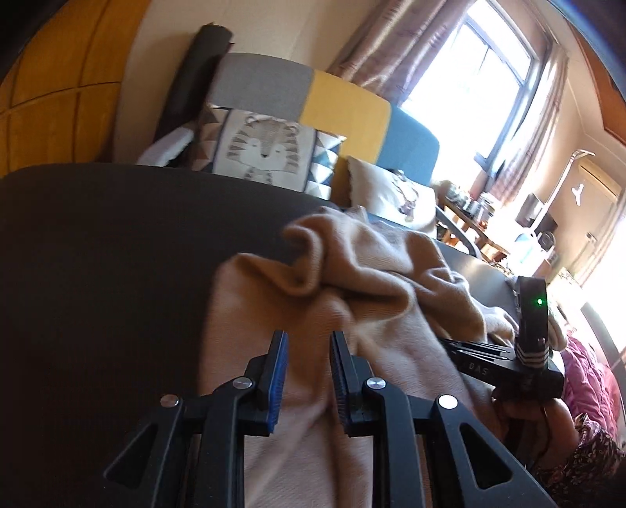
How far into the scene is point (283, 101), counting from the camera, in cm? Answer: Around 74.7 cm.
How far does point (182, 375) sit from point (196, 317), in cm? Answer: About 5.4 cm, straight-line.
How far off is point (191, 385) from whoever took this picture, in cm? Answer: Point (191, 385) sits about 14.2 cm away.
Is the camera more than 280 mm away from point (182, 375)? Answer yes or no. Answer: No
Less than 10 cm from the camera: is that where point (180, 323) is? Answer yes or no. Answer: No
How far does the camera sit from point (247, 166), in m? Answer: It's 0.725 m away.
